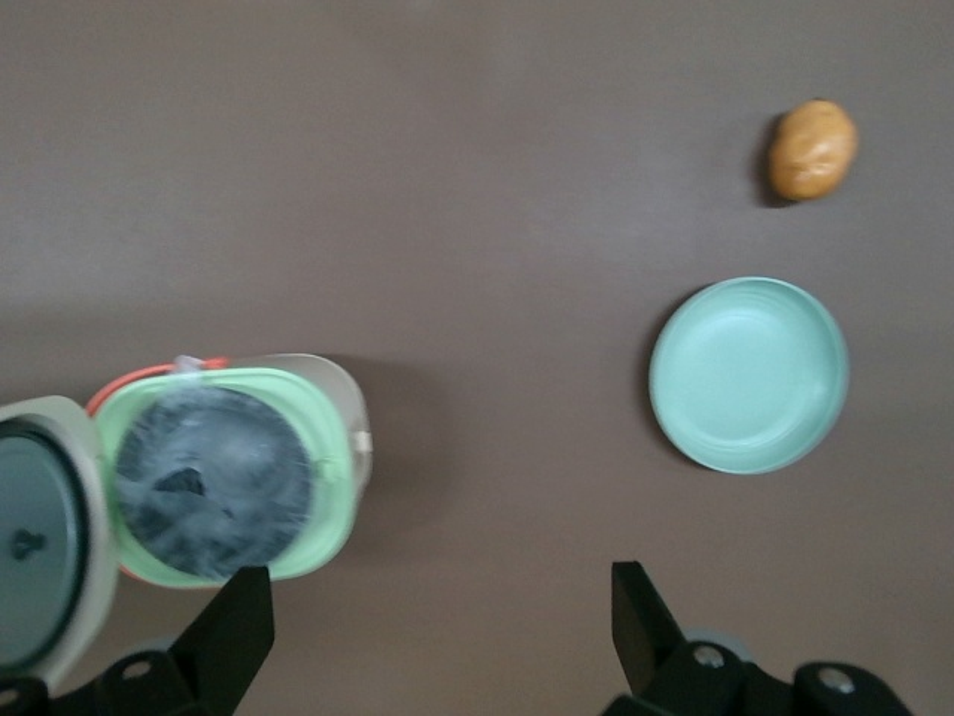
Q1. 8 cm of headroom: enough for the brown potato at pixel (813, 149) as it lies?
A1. yes

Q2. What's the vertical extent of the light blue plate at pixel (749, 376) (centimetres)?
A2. 2.2 cm

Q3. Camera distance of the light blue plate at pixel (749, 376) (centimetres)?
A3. 58.3 cm

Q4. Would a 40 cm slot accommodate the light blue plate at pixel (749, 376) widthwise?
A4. yes

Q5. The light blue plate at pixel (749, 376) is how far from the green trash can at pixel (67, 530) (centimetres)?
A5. 58.1 cm

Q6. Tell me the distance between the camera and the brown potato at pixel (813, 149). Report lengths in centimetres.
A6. 51.8 cm

